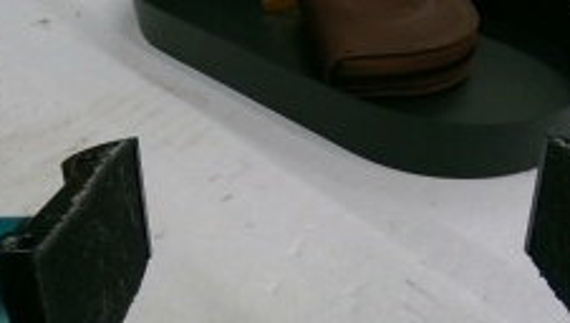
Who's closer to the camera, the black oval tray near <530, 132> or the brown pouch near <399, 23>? The black oval tray
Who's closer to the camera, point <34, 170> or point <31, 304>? Point <31, 304>
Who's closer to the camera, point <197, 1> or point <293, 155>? Point <293, 155>
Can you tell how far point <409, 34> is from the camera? 27.5 cm
